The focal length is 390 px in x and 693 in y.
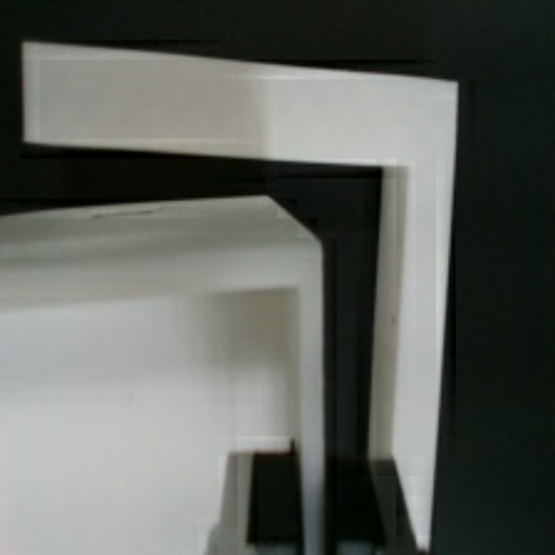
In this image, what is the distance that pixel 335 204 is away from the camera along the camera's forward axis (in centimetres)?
19.2

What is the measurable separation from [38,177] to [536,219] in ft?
0.798

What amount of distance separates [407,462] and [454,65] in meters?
0.110

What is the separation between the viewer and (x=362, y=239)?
7.68 inches

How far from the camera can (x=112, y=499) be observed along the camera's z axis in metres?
0.146

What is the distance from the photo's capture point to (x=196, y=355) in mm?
146

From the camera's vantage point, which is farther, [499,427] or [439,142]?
[499,427]

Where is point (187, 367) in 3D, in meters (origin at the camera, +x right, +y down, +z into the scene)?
(-0.035, 0.020, 0.146)

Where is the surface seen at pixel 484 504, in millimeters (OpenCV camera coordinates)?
(111, 71, 215)

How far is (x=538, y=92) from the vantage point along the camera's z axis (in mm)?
199

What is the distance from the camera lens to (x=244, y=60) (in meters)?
0.182

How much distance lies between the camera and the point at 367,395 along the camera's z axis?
0.664ft

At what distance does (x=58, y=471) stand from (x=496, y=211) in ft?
0.686

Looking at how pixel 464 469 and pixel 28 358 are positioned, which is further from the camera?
pixel 464 469

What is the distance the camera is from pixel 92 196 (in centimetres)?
17.9

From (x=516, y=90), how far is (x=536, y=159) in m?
0.023

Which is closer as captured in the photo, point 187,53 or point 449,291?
point 187,53

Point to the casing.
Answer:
(149,348)
